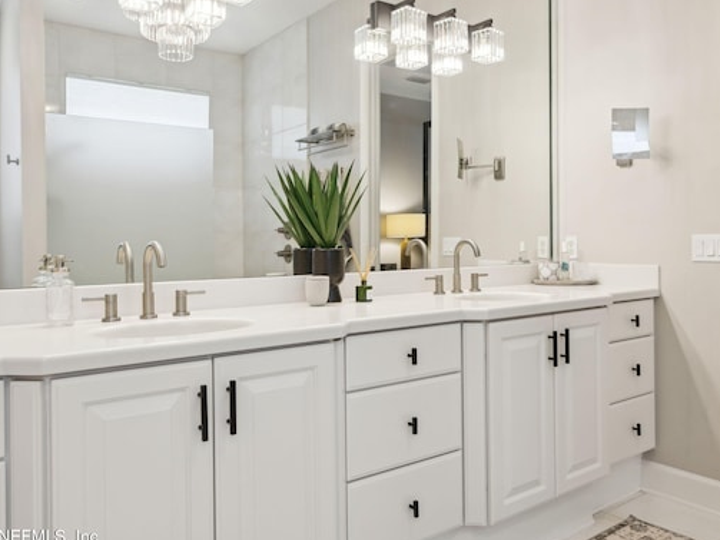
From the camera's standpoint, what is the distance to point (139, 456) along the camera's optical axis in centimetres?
133

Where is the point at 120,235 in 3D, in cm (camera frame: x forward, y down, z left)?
(189, -10, 72)

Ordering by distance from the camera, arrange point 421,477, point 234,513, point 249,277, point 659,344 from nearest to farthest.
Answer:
point 234,513
point 421,477
point 249,277
point 659,344

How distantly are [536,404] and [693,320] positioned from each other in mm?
881

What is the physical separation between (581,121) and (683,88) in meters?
0.48

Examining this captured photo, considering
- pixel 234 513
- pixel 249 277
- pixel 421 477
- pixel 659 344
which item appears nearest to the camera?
pixel 234 513

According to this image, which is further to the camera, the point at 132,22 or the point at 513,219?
the point at 513,219

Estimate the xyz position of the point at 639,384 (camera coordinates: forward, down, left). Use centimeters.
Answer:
(244, 47, -114)

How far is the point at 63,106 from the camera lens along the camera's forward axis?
5.94 ft

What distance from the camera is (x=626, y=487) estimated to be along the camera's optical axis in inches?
98.6

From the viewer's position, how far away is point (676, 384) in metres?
2.46

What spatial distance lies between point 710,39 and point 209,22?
6.18 feet

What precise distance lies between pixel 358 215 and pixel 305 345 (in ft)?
3.16

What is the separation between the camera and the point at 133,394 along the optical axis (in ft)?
4.33

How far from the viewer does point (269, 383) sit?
149 cm

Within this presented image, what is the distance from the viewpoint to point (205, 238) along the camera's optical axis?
6.69ft

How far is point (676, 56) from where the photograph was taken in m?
2.41

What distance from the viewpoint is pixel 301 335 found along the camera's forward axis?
1.53 metres

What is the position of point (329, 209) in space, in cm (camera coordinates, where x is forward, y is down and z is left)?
(212, -21, 10)

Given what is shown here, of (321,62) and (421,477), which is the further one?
(321,62)

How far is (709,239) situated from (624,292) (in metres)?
0.39

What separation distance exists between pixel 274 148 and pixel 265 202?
192mm

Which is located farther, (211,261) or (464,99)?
(464,99)
